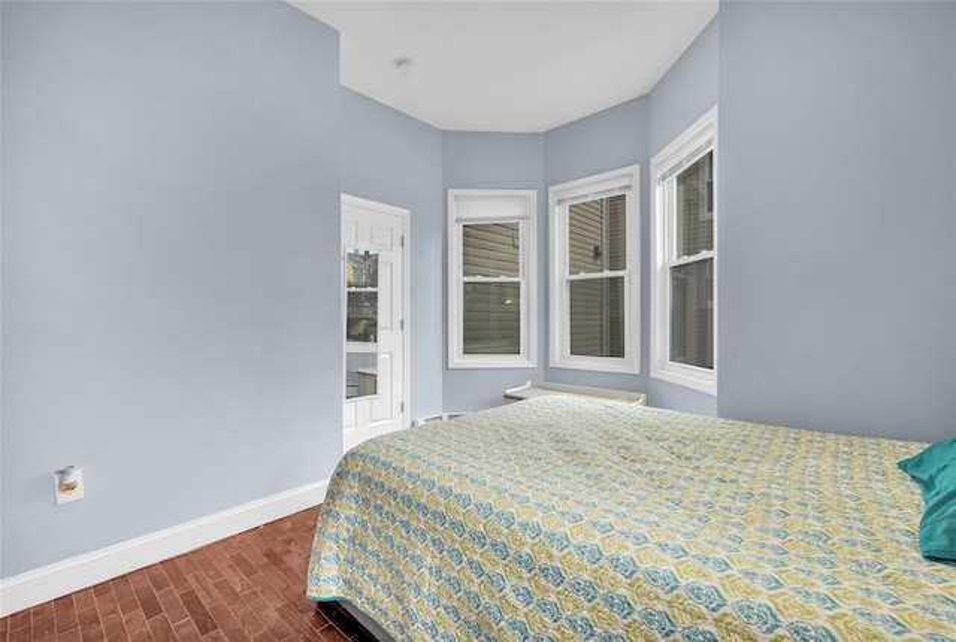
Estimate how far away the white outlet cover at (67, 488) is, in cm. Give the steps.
Endpoints: (69, 466), (69, 502)
Physical size ≈ 15.0 cm
Size in the image = 502 - 466 = 36 px
Focal length ≈ 430 px
Distance = focal length · physical size / size in the image = 430 · 15.0 / 36 = 179.2 cm
